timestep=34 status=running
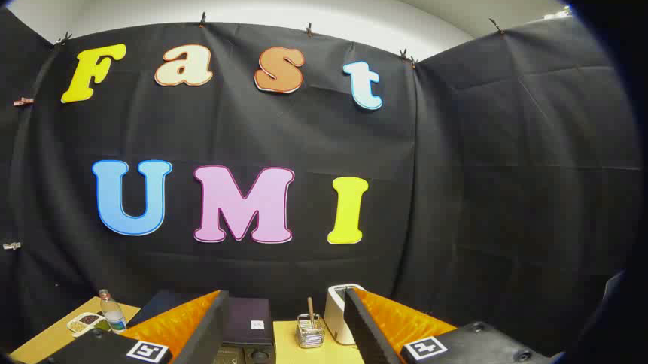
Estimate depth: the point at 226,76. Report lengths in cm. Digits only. 76
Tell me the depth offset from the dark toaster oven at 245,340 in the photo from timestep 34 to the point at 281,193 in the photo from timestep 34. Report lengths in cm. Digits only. 43
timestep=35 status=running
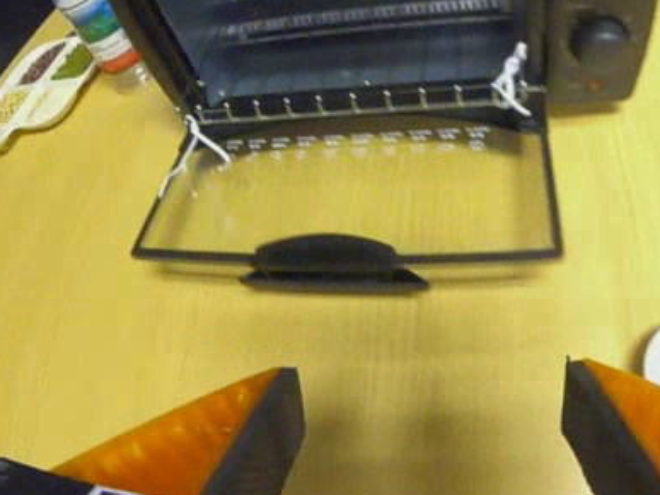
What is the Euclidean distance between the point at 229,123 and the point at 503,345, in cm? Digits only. 27
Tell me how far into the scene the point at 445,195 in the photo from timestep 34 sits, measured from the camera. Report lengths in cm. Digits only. 102
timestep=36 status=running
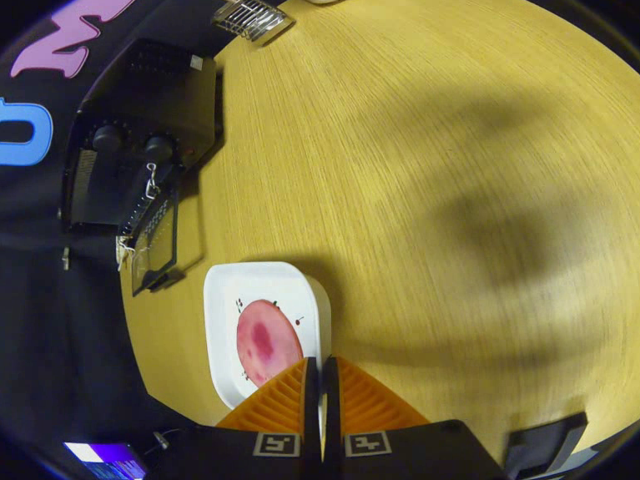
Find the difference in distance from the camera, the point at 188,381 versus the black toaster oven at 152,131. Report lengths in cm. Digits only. 10
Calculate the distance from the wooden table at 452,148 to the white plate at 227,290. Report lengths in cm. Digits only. 23
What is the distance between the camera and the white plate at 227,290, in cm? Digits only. 24
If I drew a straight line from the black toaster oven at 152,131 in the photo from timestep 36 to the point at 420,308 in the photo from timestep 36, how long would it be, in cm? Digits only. 34
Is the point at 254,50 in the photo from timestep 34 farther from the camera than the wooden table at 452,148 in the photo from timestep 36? yes
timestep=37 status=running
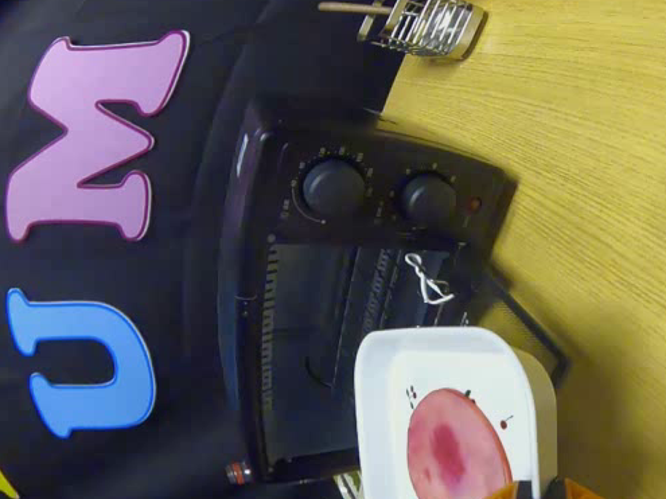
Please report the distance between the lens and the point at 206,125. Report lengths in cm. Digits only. 69
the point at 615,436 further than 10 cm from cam yes
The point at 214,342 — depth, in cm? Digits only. 80
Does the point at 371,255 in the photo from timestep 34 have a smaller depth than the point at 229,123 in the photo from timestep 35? no
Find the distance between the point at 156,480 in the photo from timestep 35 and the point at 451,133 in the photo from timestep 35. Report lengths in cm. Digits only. 35
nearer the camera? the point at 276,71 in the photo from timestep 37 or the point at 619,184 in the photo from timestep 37 point at 619,184 in the photo from timestep 37
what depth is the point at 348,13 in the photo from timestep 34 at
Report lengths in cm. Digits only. 96
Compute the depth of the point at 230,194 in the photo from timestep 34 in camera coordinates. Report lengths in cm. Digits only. 78
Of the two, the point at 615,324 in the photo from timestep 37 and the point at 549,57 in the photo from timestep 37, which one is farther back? point at 549,57 in the photo from timestep 37
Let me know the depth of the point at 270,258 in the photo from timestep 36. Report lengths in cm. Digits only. 24
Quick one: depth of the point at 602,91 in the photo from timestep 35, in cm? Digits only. 32
